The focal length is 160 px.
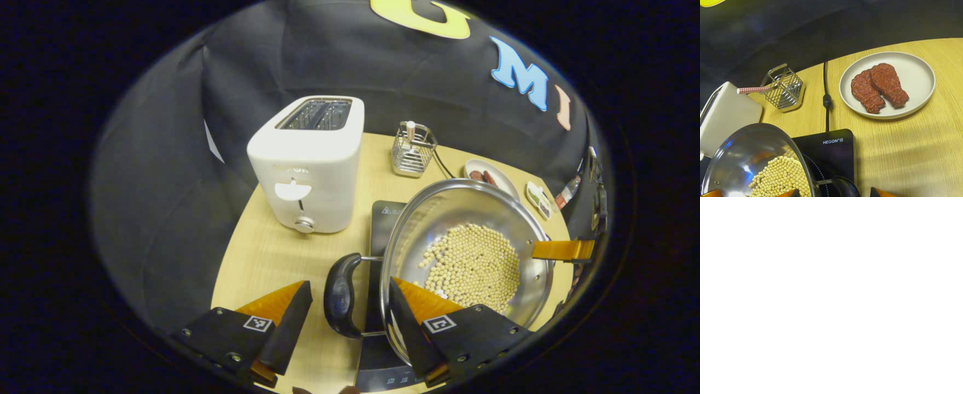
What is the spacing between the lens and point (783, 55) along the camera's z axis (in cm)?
52.5

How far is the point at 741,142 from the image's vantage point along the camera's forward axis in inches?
9.16

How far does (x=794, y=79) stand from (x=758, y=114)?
0.165 m

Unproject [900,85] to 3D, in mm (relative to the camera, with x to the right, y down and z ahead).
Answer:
(141, -35, 299)

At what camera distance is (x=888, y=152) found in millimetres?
230

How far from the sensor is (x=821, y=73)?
49.1cm

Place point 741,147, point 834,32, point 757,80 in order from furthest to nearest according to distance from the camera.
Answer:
point 757,80 > point 834,32 > point 741,147

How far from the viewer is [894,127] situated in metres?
0.260

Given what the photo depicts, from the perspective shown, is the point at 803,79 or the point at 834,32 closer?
the point at 834,32

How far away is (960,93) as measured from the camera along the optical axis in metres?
0.241

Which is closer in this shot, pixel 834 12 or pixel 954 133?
pixel 954 133

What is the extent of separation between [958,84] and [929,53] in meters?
0.154

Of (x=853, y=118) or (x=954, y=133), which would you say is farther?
(x=853, y=118)

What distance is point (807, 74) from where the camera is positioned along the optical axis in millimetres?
530

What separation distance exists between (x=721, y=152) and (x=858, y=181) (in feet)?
0.854

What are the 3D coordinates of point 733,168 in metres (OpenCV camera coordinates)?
(-0.191, 0.140, 0.225)

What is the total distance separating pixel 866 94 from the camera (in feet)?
1.035

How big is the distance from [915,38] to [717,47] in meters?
0.704

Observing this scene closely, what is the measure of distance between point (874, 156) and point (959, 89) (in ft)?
0.805

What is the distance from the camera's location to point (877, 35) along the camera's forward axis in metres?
0.447

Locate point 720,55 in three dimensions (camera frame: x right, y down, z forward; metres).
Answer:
(-0.432, -0.219, 0.480)

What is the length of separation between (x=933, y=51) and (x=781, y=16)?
461 mm

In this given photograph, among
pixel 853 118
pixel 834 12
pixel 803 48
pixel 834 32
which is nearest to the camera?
pixel 853 118
